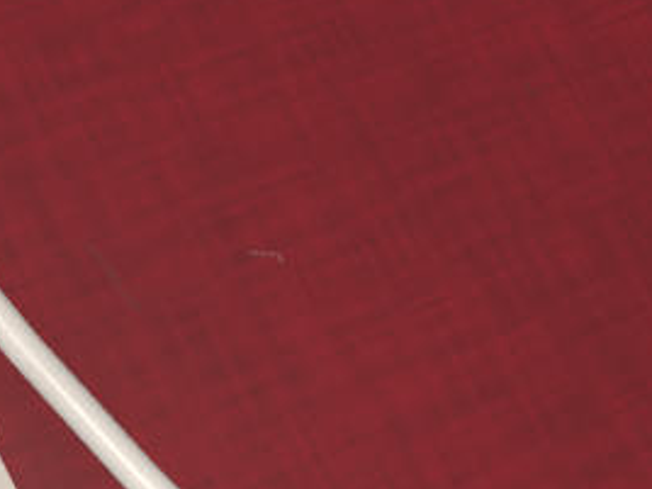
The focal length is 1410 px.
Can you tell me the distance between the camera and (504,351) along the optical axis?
21.7 centimetres

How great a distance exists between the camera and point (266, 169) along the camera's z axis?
0.218 m

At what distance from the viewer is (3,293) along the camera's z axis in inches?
7.89

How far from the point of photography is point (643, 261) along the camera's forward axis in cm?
22.9

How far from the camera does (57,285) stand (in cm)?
20.3

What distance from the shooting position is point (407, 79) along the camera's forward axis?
0.229m
